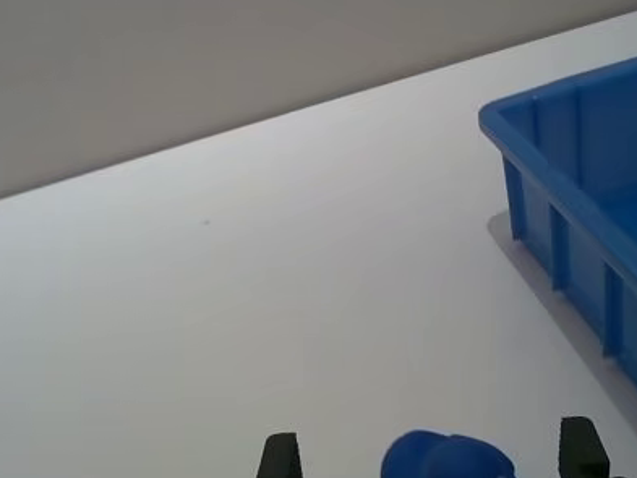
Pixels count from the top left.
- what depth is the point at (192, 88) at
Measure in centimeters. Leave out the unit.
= 49.7
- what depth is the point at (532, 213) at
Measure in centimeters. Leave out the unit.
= 28.7
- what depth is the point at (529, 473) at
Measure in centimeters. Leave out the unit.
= 21.9
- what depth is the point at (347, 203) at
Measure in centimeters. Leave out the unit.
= 38.4
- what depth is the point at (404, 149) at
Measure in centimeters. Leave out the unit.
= 42.1
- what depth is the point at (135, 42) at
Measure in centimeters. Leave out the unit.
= 47.3
